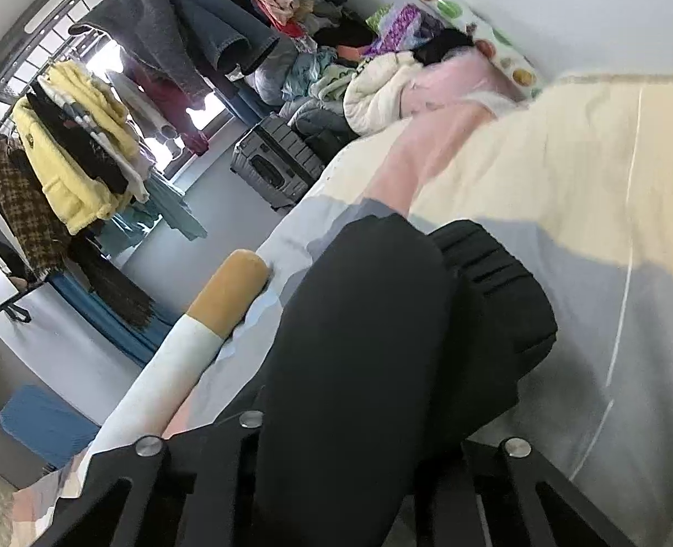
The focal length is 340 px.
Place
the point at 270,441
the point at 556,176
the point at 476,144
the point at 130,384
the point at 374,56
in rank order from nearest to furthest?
1. the point at 270,441
2. the point at 556,176
3. the point at 476,144
4. the point at 374,56
5. the point at 130,384

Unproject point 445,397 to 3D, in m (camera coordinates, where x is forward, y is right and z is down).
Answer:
(0.069, 0.024, 0.027)

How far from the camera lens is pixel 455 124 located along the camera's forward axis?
0.323 m

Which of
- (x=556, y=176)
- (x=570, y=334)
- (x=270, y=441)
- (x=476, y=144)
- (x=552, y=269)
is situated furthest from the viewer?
(x=476, y=144)

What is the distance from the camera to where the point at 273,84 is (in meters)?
1.574

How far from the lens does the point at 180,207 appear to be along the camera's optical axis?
146.8cm

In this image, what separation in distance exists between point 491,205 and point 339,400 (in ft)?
0.630

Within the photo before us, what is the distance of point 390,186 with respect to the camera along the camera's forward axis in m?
0.348

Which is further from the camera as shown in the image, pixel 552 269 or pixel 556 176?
pixel 556 176

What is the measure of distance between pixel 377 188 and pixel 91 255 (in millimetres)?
1297

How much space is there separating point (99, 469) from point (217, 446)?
30mm

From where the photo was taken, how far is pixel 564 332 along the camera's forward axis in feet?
0.410

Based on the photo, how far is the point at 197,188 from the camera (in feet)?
6.493

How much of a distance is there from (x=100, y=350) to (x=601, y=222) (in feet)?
7.420

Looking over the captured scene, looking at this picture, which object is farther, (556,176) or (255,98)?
(255,98)

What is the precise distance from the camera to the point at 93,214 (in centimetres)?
94.8

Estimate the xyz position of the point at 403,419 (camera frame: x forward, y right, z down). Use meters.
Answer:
(0.064, 0.014, 0.030)

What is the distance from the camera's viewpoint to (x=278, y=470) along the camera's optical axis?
0.201 feet

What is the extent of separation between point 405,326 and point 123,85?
5.295 feet

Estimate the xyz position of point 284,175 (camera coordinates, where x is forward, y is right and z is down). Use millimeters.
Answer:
(1554, -244, -462)

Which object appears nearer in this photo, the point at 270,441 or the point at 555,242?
the point at 270,441

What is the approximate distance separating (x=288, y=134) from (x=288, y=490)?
1.635m

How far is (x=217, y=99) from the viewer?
1.872m
